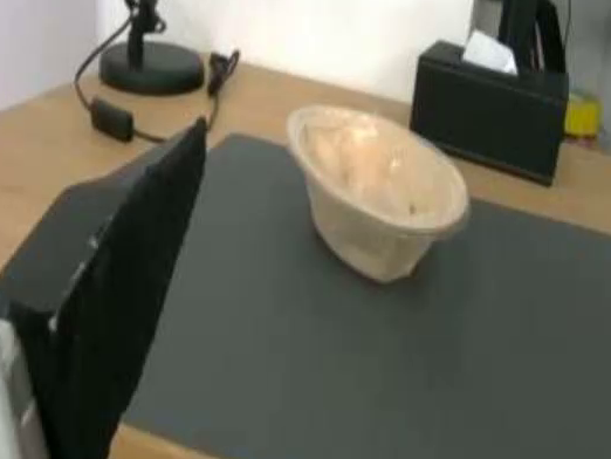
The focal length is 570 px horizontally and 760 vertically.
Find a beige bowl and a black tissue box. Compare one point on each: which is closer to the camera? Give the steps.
Beige bowl: at (362, 211), depth ≈ 43.6 cm
Black tissue box: at (498, 120), depth ≈ 74.0 cm
Comparison: 43.6 < 74.0
Closer: beige bowl
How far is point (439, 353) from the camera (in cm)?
43.4
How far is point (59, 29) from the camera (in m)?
1.073
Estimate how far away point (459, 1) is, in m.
0.893
